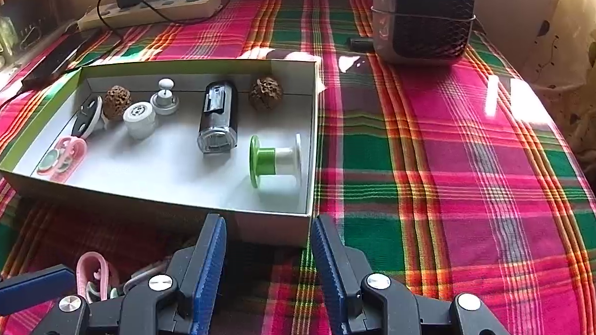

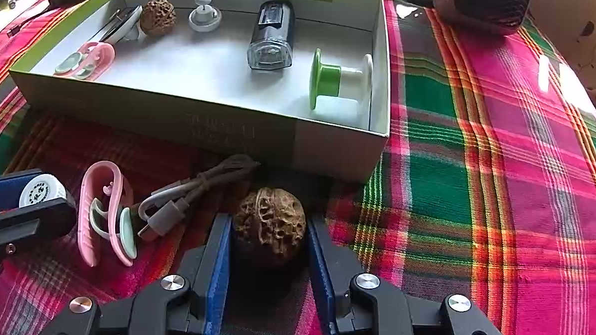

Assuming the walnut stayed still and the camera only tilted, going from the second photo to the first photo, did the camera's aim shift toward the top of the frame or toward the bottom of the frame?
Toward the bottom of the frame.
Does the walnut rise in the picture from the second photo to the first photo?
Yes.
